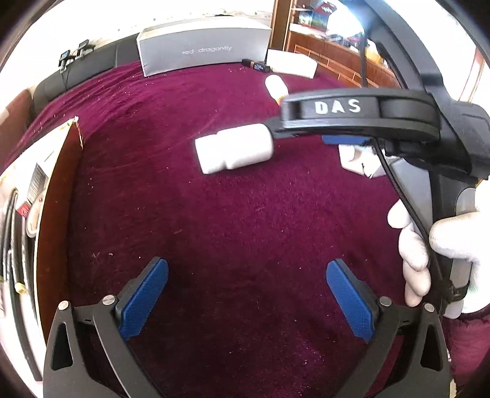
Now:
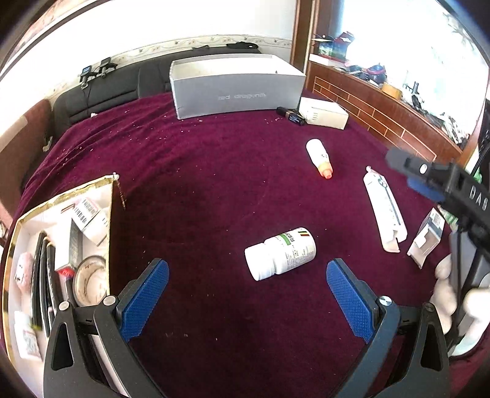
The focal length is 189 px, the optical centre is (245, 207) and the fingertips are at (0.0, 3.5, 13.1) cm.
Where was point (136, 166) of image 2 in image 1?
[99, 116]
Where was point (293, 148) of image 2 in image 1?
[253, 88]
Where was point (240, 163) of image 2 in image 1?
[195, 100]
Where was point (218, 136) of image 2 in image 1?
[179, 83]
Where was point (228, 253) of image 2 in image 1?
[165, 168]
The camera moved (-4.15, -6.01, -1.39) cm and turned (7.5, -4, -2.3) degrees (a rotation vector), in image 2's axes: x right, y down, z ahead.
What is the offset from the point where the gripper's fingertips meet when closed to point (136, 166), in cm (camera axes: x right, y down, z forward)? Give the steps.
Same point in image 1: (99, 116)
Lens distortion: too large to triangulate
Estimated depth ≈ 25.1 cm
Right of the camera ≈ -16.9 cm
Down from the camera ≈ -6.4 cm
From the fingertips = (right, down, depth) - fingertips = (-16.9, -6.4, 25.1) - (0.0, 3.5, 13.1) = (-16.9, -9.9, 12.0) cm
Between the fingers? no
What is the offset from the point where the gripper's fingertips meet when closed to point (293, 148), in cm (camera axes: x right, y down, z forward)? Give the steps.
Same point in image 1: (253, 88)
Lens distortion: too large to triangulate
Estimated depth ≈ 29.7 cm
Right of the camera ≈ 8.0 cm
Down from the camera ≈ -9.8 cm
From the fingertips = (right, down, depth) - fingertips = (8.0, -9.8, 29.7) - (0.0, 3.5, 13.1) = (8.0, -13.3, 16.6) cm
Between the fingers? no
